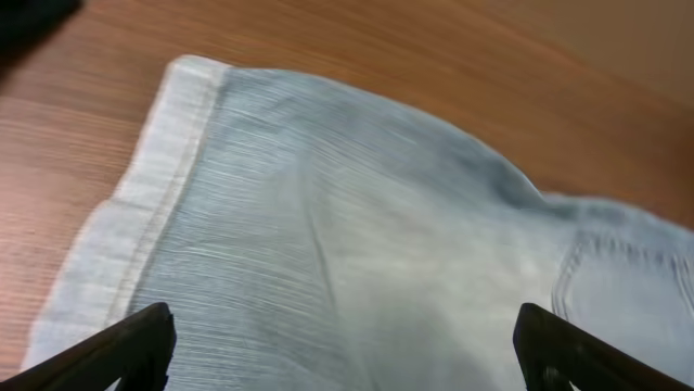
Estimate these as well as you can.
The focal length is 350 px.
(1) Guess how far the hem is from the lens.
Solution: Estimated at 21.5 cm.
